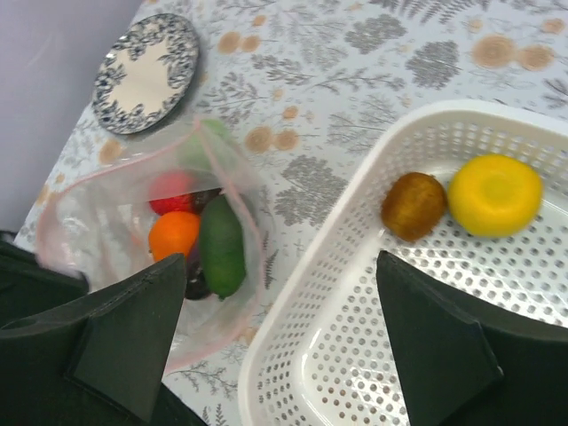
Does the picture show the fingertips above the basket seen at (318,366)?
Yes.
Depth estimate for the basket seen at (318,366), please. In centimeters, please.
About 36.6 centimeters.
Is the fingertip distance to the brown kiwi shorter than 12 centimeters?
No.
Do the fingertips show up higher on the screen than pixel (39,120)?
No.
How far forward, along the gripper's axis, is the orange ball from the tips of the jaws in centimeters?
About 15.6 centimeters.
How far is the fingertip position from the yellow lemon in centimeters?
About 23.2 centimeters.
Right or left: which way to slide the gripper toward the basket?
Right.
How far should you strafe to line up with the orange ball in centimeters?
Left: 12.3 centimeters.
